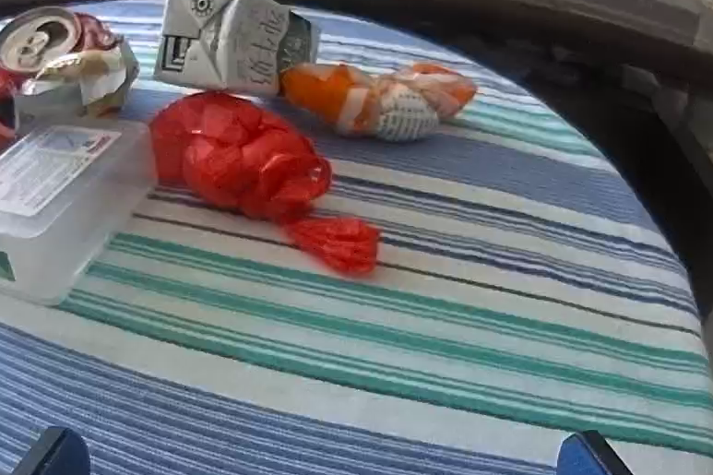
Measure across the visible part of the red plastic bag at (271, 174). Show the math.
True size ≈ 4.1 cm
Opposite edges: (251, 217), (294, 128)
Size in the image = √((294 - 251)² + (217 - 128)²) = 99 px
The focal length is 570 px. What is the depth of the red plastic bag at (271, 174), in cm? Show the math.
Distance = focal length × true size / size in the image = 570 × 4.1 / 99 = 23.6 cm
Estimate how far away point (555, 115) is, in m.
0.35
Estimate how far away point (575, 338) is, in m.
0.20
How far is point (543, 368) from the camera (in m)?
0.19
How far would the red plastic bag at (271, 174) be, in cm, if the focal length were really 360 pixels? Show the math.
Distance = focal length × true size / size in the image = 360 × 4.1 / 99 = 14.9 cm
